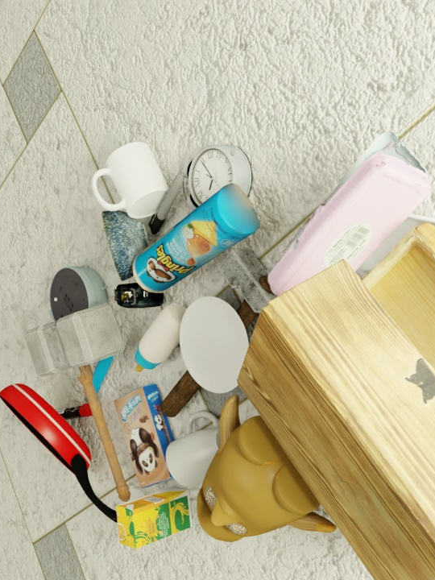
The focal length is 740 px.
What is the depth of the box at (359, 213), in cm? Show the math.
Opposite edges: (407, 149), (276, 294)
Physical size across the view: about 21.4 cm
Size in the image = sqrt((407 - 276)^2 + (294 - 149)^2) = 195 px
Distance from the camera = focal length * physical size / size in the image = 740 * 21.4 / 195 = 81.2 cm
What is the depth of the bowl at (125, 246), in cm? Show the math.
Opposite edges: (109, 211), (127, 279)
Physical size across the view: about 11.1 cm
Size in the image = sqrt((127 - 109)^2 + (279 - 211)^2) = 70 px
Distance from the camera = focal length * physical size / size in the image = 740 * 11.1 / 70 = 117.3 cm
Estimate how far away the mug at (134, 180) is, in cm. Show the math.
Opposite edges: (90, 184), (167, 184)
Physical size across the view: about 11.7 cm
Size in the image = 167 - 90 = 77 px
Distance from the camera = focal length * physical size / size in the image = 740 * 11.7 / 77 = 112.4 cm
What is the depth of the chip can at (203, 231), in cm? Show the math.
Opposite edges: (135, 278), (251, 202)
Physical size across the view: about 19.2 cm
Size in the image = sqrt((251 - 135)^2 + (278 - 202)^2) = 139 px
Distance from the camera = focal length * physical size / size in the image = 740 * 19.2 / 139 = 102.2 cm
